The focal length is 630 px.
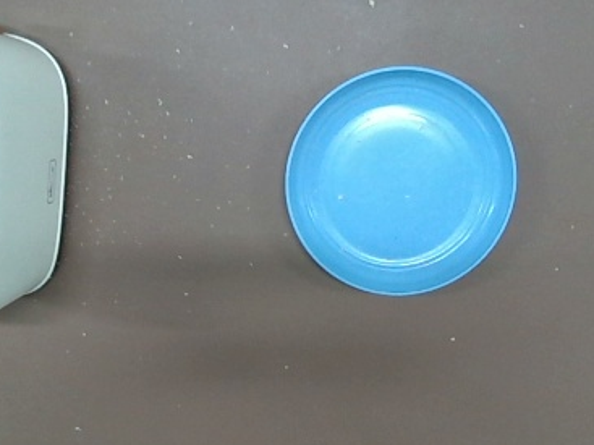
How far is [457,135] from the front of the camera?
21.77 inches

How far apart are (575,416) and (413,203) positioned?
26.8cm

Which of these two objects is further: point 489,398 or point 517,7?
point 489,398

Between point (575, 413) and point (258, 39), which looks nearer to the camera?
point (258, 39)

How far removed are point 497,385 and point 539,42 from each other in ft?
1.038

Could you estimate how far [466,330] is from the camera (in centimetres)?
59.3

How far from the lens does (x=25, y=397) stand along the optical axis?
1.993ft

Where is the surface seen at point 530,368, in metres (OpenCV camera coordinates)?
(0.223, 0.140, 0.598)

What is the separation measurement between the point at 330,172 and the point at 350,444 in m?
0.270

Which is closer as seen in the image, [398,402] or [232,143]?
[232,143]

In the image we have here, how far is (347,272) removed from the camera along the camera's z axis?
0.566 m

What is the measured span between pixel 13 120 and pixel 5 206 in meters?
0.062

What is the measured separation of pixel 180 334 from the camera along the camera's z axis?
1.956 ft

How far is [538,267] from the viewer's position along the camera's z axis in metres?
0.583

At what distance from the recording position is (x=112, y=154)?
22.38 inches

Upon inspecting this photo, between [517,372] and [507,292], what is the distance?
8.2 cm

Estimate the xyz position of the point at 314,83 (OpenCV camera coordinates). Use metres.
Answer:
(0.015, -0.122, 0.558)

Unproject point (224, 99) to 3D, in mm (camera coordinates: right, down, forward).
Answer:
(-65, -109, 561)

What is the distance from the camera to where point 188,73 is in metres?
0.557

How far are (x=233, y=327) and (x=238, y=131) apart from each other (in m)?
0.184

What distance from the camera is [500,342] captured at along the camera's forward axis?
1.950ft
